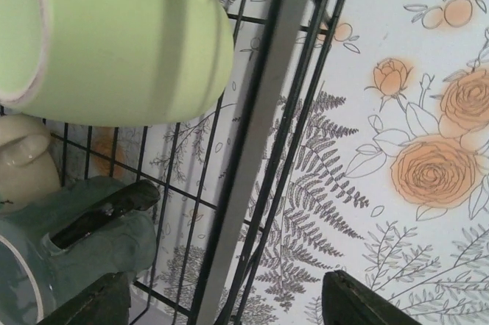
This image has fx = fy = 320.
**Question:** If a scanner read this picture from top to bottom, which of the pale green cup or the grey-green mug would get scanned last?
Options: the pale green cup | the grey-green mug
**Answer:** the grey-green mug

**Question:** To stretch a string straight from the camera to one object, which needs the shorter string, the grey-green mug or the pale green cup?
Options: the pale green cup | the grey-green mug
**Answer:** the pale green cup

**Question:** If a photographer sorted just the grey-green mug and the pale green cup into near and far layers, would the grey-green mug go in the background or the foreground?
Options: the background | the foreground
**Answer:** the background

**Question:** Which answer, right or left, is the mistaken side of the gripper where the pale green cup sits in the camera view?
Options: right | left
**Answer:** right

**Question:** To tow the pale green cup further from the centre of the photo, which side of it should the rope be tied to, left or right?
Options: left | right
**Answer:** left

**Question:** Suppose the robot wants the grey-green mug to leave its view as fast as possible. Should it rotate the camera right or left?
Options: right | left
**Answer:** right

